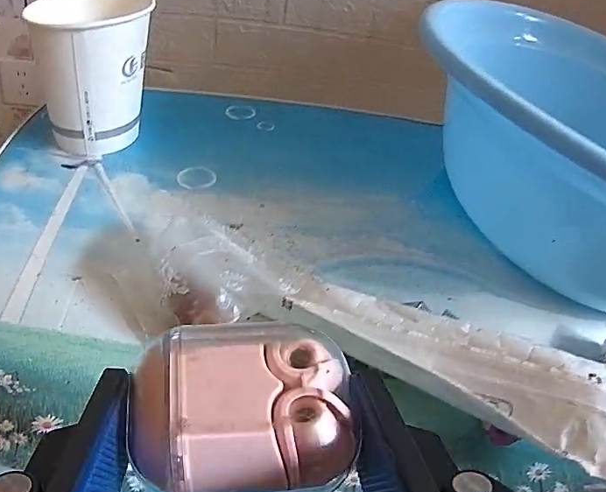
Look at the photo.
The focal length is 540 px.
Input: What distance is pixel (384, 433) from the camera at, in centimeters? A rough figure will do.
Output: 9 cm
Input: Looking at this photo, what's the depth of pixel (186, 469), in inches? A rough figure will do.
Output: 3 in
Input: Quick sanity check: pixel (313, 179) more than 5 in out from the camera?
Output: yes
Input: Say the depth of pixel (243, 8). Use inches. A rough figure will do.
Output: 28 in
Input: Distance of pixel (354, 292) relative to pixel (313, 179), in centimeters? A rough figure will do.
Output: 10 cm
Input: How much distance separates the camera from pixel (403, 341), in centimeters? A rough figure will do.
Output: 19 cm
